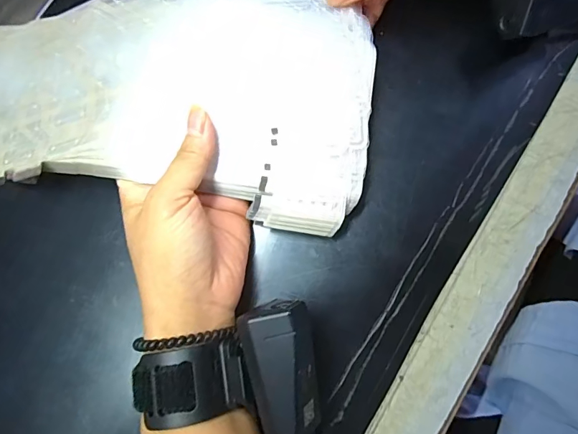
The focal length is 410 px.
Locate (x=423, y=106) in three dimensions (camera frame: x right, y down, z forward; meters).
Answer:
(0.094, -0.077, 0.281)

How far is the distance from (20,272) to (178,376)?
0.491ft

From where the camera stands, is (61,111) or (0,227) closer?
(61,111)

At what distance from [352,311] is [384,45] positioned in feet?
0.61

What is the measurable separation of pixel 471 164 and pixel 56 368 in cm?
29.8

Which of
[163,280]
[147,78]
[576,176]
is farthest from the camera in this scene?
[576,176]

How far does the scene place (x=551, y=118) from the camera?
27.5 cm

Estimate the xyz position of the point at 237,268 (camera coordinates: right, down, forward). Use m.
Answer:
(-0.029, 0.029, 0.242)

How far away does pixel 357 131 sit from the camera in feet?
0.82

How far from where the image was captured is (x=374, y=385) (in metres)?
0.26

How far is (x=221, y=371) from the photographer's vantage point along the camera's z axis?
0.22 meters

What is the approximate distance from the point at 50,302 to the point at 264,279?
0.461 feet

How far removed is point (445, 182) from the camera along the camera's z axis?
10.69 inches

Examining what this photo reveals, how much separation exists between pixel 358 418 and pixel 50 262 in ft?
0.73

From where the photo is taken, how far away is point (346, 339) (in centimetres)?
26.2

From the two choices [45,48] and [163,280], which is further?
[45,48]

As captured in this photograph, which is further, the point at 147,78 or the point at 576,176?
the point at 576,176

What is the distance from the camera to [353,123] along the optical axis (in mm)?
250

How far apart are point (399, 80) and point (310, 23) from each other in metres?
0.08

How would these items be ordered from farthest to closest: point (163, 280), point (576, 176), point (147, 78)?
point (576, 176) > point (147, 78) > point (163, 280)

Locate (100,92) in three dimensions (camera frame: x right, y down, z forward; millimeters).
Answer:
(-111, -74, 245)

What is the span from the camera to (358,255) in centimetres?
26.8

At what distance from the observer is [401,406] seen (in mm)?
256
